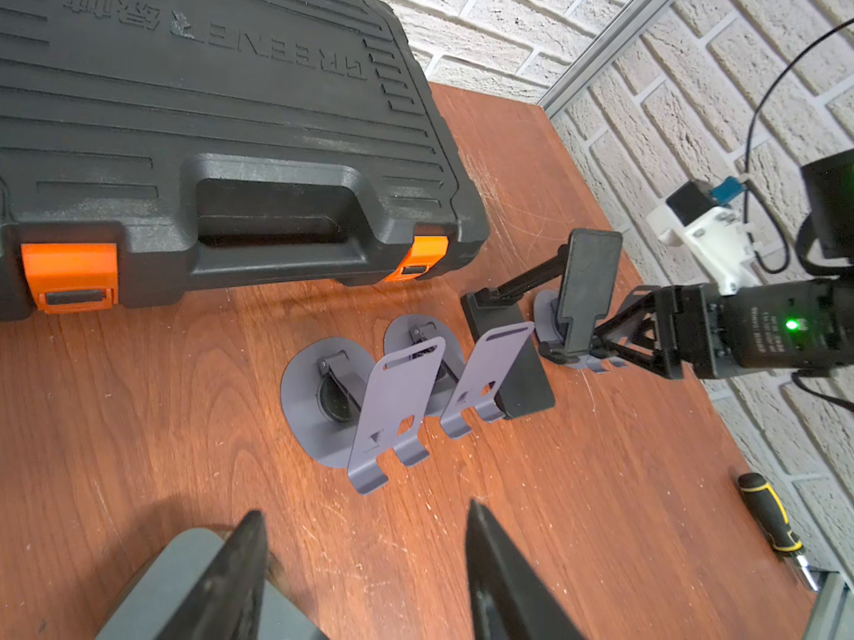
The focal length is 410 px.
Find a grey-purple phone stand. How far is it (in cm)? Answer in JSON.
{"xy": [345, 415], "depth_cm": 28.6}
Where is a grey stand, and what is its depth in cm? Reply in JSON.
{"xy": [409, 329], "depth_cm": 34.6}
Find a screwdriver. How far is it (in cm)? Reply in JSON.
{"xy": [760, 495], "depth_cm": 47.8}
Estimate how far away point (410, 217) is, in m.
0.29
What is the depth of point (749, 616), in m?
0.40
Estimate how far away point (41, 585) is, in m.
0.19
